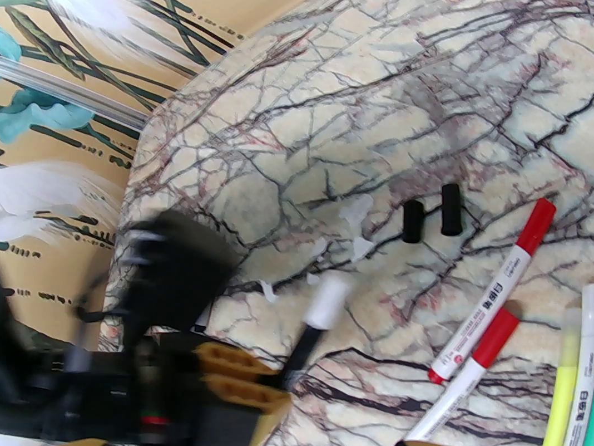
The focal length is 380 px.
In image coordinates, must the red cap at [539, 223] move up or down to reach the white cap at [324, 319]? Down
Is the white cap at [324, 319] right of the claw? Answer yes or no. Yes
In which direction, left or right, would the red cap at [539, 223] need to slide to be horizontally centred in this wrist-camera image? Left
